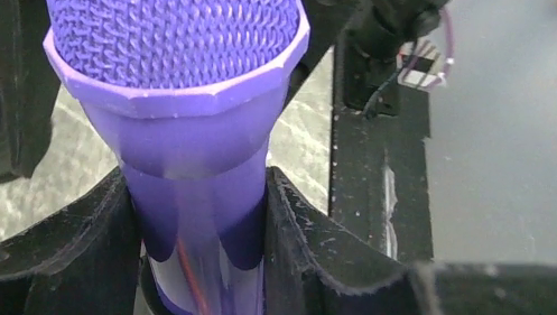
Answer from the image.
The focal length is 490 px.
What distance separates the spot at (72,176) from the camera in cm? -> about 46.0 cm
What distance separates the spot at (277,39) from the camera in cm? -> about 8.7 cm
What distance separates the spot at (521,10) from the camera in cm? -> about 76.0 cm
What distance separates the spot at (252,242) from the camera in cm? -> about 12.6 cm
